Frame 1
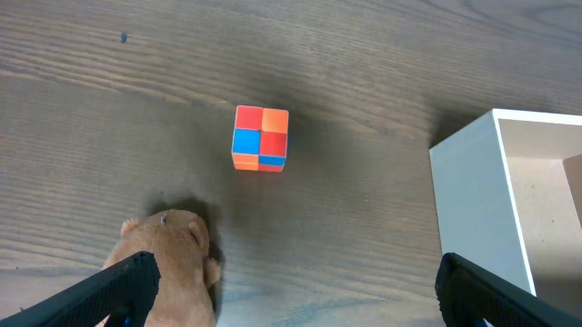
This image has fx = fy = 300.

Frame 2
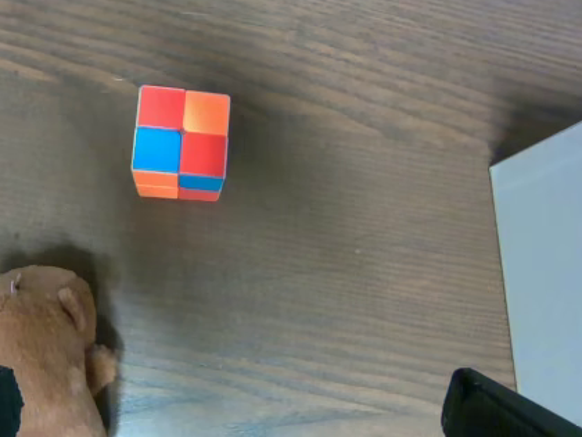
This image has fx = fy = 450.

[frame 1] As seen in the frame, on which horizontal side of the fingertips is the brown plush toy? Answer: left
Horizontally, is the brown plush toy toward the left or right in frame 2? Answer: left
